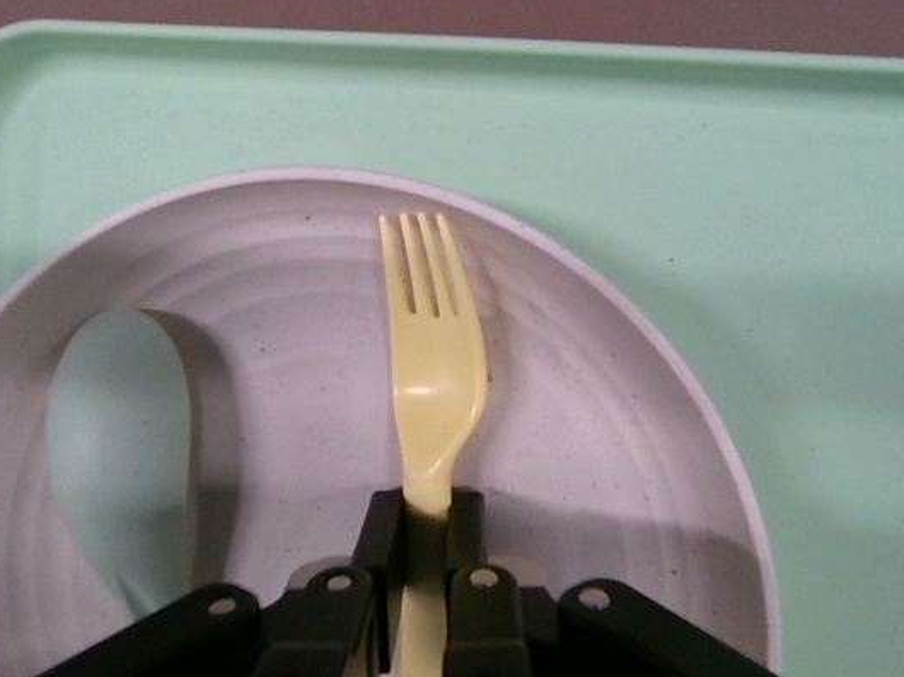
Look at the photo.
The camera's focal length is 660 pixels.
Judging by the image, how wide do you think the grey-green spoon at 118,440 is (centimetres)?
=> 3.3
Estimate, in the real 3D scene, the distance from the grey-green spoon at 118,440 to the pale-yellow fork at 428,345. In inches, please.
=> 2.9
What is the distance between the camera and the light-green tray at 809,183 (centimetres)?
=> 15.5
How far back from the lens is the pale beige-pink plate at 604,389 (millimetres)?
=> 152
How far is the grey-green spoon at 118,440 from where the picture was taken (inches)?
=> 5.8
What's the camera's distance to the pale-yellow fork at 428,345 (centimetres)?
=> 14.7
